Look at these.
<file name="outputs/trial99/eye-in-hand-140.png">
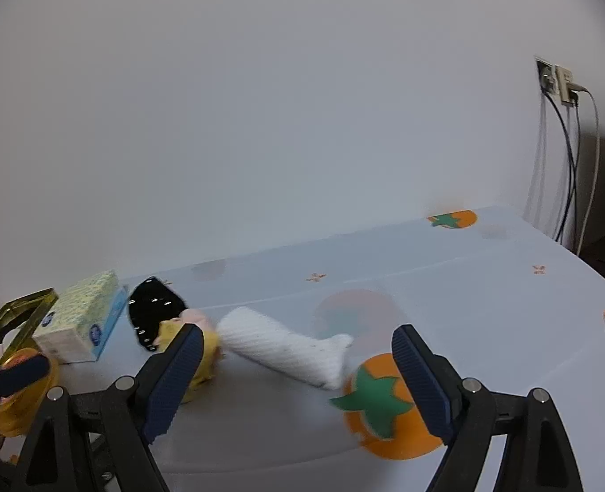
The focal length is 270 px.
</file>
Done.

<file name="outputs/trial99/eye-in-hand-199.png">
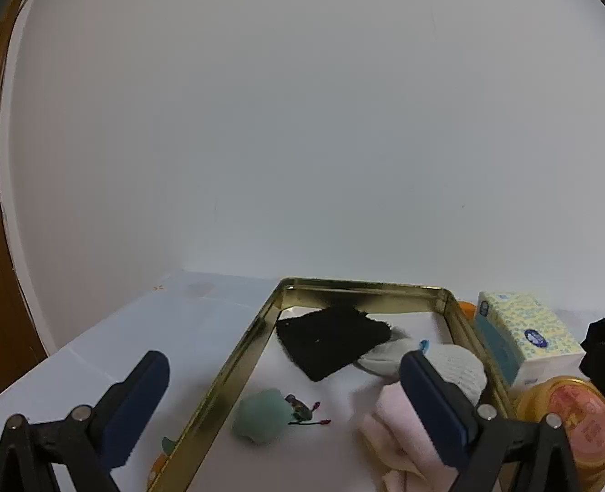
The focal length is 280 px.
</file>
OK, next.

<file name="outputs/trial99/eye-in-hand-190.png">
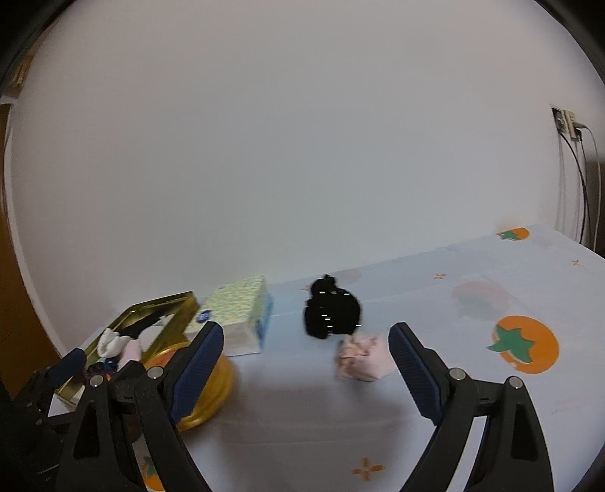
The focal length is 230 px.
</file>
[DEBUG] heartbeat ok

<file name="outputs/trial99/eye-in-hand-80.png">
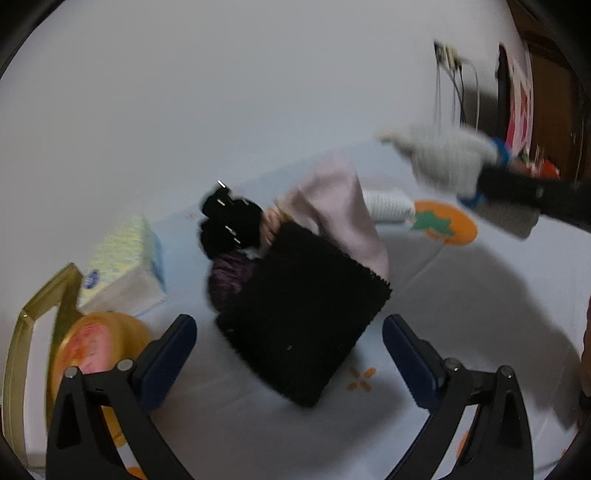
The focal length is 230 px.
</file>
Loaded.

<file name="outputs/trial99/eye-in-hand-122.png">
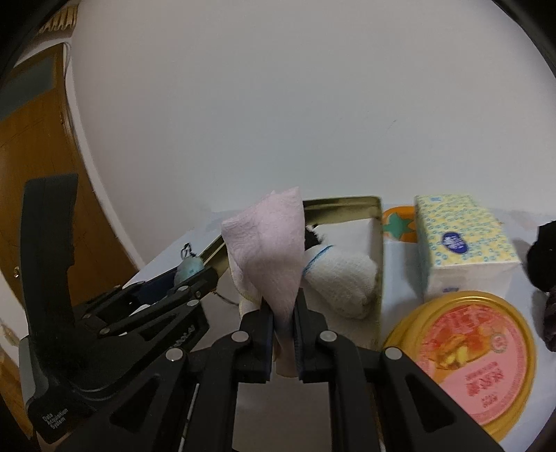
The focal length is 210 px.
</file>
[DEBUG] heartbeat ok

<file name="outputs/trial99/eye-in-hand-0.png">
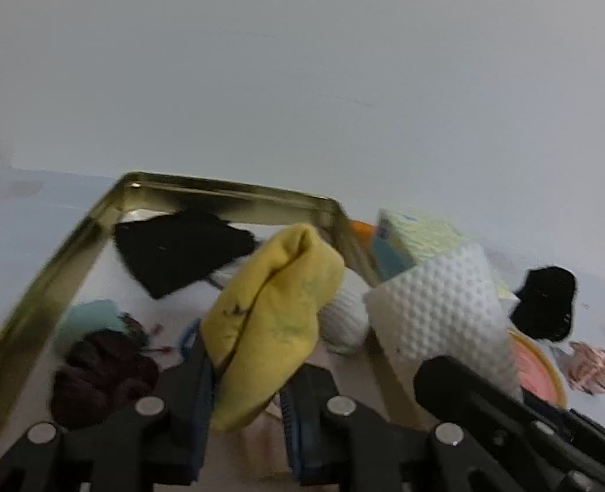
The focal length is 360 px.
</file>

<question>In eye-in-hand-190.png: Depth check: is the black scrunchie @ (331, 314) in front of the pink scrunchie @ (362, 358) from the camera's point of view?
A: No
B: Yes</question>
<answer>A: No</answer>
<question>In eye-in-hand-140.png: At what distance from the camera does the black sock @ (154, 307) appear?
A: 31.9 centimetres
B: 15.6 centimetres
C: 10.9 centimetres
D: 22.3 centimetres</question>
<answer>D: 22.3 centimetres</answer>
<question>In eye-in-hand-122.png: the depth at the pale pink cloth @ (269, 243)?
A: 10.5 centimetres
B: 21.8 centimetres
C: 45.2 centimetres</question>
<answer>A: 10.5 centimetres</answer>
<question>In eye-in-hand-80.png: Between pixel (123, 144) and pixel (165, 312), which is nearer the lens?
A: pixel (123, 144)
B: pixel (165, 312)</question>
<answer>B: pixel (165, 312)</answer>
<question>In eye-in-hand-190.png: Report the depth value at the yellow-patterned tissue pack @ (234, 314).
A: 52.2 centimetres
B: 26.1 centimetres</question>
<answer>B: 26.1 centimetres</answer>
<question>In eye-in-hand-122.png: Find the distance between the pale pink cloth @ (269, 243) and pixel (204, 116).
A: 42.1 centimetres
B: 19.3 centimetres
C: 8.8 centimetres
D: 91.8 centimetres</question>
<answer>A: 42.1 centimetres</answer>
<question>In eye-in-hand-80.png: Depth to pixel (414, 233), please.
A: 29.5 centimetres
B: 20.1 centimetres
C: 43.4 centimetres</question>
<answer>B: 20.1 centimetres</answer>
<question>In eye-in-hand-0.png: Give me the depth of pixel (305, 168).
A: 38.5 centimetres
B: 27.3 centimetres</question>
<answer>A: 38.5 centimetres</answer>
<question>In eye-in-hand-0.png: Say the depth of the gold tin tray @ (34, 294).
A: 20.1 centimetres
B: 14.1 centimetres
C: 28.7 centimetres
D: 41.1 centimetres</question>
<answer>B: 14.1 centimetres</answer>
